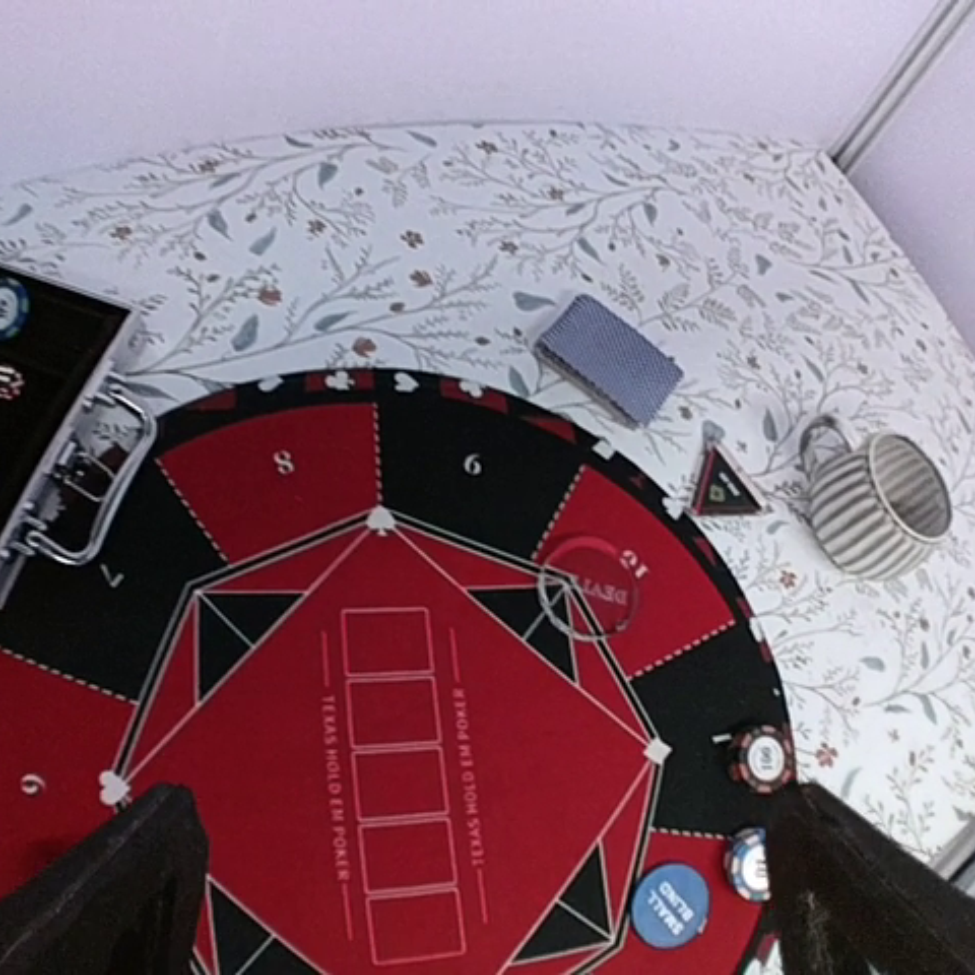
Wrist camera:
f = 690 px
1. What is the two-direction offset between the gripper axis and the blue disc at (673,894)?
0.102 m to the right, 0.255 m down
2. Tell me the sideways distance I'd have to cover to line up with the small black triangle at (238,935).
0.117 m to the left
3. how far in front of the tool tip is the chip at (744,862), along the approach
0.143 m
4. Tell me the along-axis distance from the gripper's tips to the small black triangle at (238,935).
0.084 m
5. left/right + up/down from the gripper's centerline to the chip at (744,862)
0.145 m to the right, 0.248 m down
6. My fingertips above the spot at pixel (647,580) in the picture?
no
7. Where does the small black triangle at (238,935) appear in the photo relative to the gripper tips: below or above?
below
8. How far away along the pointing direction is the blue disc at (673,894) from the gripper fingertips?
0.131 m
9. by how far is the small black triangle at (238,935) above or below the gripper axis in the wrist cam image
0.222 m down
